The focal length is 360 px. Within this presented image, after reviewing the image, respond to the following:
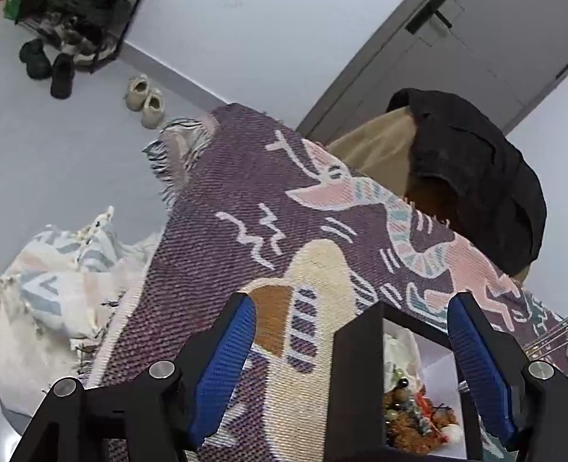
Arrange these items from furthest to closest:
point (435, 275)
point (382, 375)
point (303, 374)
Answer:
point (435, 275)
point (303, 374)
point (382, 375)

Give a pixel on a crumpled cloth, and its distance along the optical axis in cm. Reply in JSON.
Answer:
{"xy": [48, 299], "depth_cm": 30.3}

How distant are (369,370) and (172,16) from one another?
66.72 inches

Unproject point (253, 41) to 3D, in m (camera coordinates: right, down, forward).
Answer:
(-0.168, -0.840, 1.460)

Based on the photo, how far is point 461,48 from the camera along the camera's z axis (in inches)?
52.38

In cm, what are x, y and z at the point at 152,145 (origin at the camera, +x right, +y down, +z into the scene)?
(-15.0, -9.2, 37.6)

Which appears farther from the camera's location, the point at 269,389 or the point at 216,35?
the point at 216,35

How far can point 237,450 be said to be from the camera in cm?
18.5

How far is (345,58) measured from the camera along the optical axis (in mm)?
1463

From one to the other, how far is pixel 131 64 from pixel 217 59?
47.0 centimetres

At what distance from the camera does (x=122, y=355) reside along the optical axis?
0.571 ft

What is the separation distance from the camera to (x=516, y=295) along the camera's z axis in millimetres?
528

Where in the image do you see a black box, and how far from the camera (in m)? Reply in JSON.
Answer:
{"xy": [347, 399], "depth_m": 0.222}

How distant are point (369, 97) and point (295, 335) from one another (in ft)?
5.043

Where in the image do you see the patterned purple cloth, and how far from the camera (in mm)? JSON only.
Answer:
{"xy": [240, 263], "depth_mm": 279}

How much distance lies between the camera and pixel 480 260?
0.501 metres

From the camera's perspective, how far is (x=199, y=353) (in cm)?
8.6

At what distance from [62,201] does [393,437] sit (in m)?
1.128

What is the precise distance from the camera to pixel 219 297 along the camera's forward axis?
9.77 inches

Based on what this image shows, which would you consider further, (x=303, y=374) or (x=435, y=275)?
(x=435, y=275)
